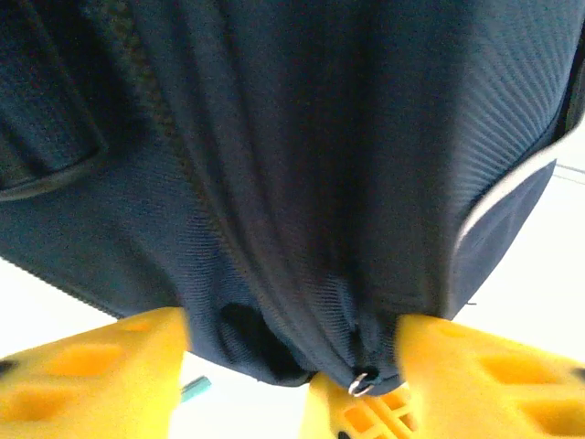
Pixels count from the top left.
<question>Less than 14 cm from the camera: is that where the surface at (88, 95) is?</question>
<answer>Yes.</answer>
<question>Do you think the surface at (543, 120) or the surface at (284, 70) is closer to the camera?</question>
<answer>surface at (284, 70)</answer>
<question>Does the gap between the lens and the surface at (158, 202) exceed 19 cm?</question>
<answer>No.</answer>
